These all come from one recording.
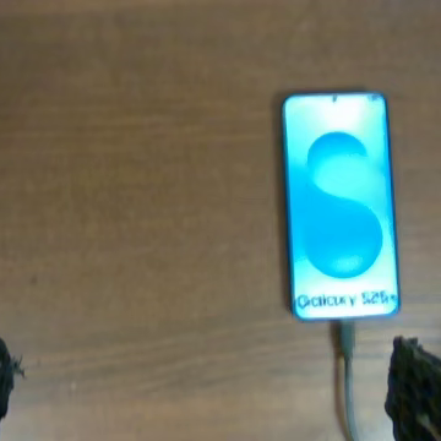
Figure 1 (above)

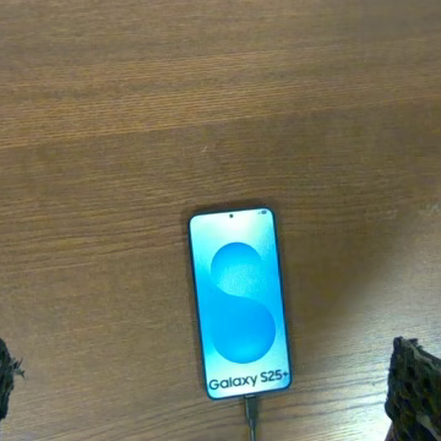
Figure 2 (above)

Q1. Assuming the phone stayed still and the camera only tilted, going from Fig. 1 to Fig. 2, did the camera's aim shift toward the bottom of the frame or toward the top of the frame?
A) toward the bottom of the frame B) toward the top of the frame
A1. B

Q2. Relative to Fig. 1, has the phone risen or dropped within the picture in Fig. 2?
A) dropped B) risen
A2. A

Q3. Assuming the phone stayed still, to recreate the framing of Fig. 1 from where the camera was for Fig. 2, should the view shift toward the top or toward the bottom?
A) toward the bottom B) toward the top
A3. A

